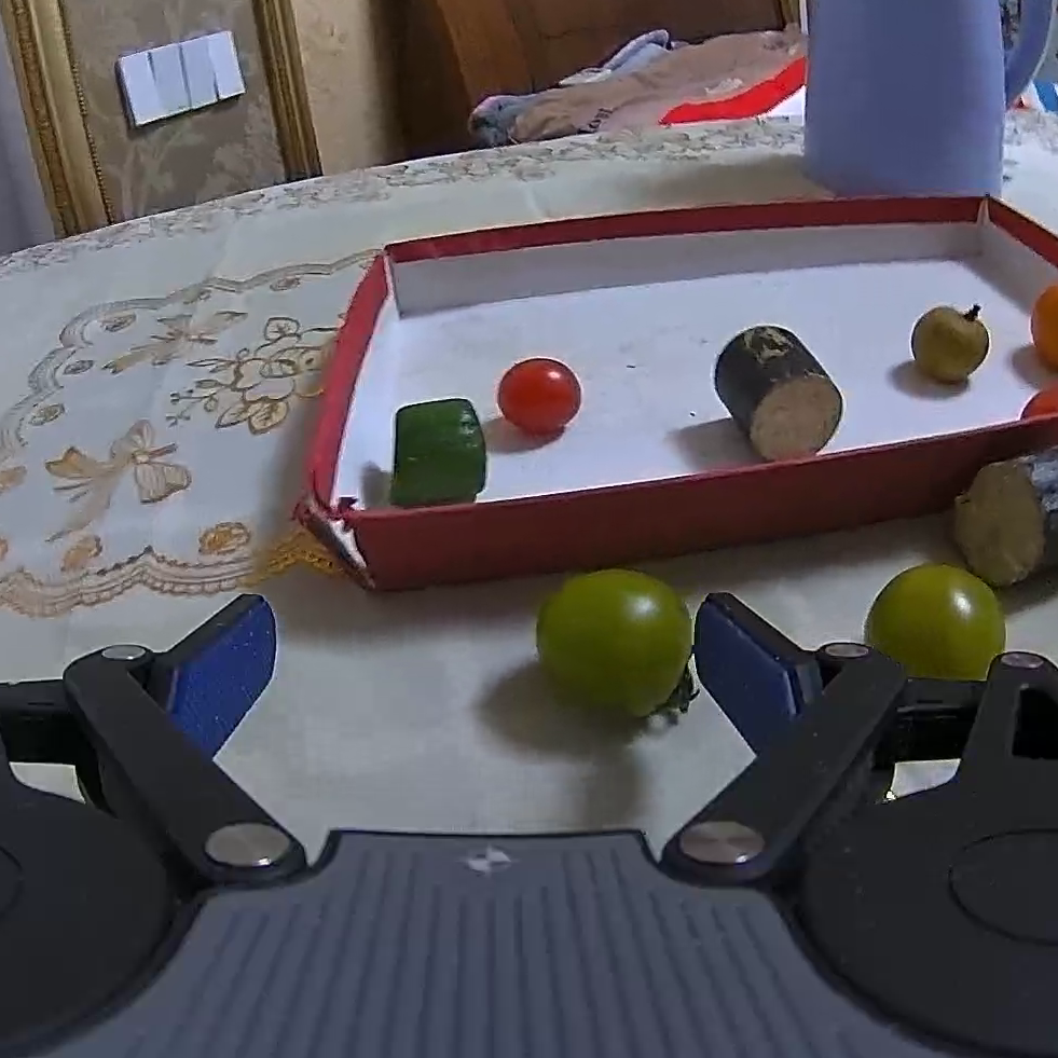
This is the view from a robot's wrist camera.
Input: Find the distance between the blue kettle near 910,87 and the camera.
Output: 43.4 cm.
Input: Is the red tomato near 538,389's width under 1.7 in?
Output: Yes.
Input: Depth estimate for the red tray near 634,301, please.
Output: 36.1 cm.
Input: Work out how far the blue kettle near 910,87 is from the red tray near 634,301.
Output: 26.7 cm.
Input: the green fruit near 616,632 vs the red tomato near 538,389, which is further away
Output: The red tomato.
